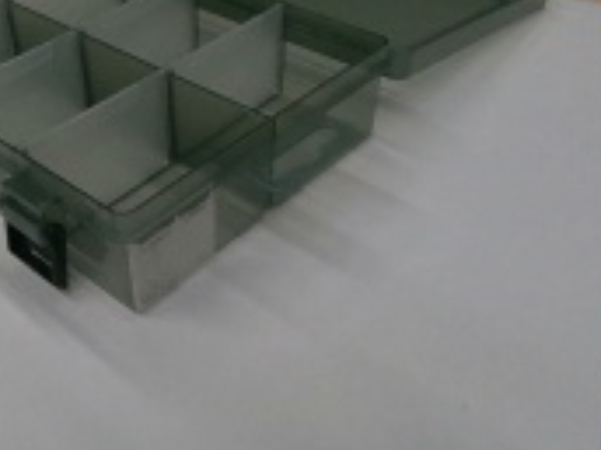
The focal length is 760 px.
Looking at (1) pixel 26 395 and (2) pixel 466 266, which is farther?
(2) pixel 466 266

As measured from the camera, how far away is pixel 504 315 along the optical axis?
0.780 ft

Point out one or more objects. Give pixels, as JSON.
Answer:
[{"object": "smoky clear organizer box", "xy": [113, 99]}]

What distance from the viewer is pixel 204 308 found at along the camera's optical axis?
9.20 inches

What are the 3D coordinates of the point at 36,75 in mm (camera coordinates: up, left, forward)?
(57, 99, 273)

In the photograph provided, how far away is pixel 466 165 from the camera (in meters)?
0.291

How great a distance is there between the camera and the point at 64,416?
20.1 centimetres

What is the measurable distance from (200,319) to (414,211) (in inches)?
3.40

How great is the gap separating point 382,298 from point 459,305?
2.2 cm

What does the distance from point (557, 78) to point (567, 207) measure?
0.082 meters

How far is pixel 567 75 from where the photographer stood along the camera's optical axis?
1.104 feet

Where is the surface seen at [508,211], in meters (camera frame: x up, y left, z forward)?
(0.004, -0.068, 0.273)

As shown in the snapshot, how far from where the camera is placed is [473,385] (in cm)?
21.9

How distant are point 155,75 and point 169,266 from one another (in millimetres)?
71

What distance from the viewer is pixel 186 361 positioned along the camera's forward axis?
0.218 metres

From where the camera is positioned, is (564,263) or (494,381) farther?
(564,263)

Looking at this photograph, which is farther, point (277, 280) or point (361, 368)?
point (277, 280)

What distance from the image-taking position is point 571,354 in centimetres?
22.9
